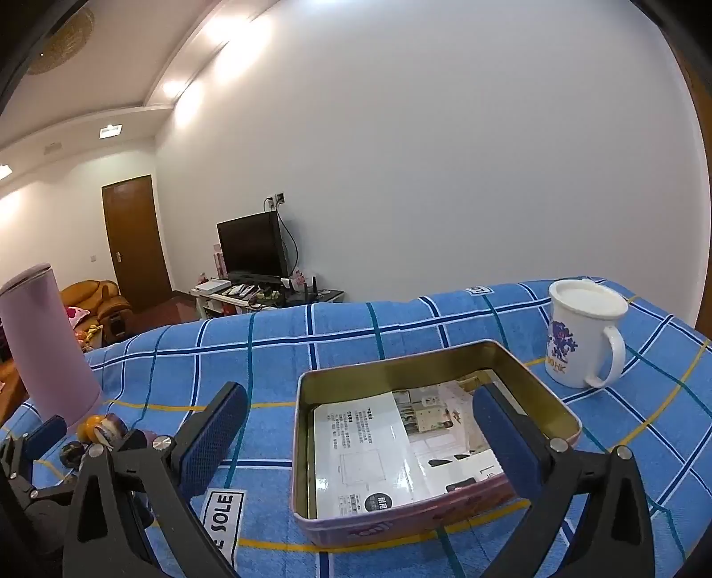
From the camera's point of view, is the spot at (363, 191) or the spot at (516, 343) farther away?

The spot at (363, 191)

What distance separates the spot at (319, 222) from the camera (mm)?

1574 millimetres

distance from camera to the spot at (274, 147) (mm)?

1521 millimetres

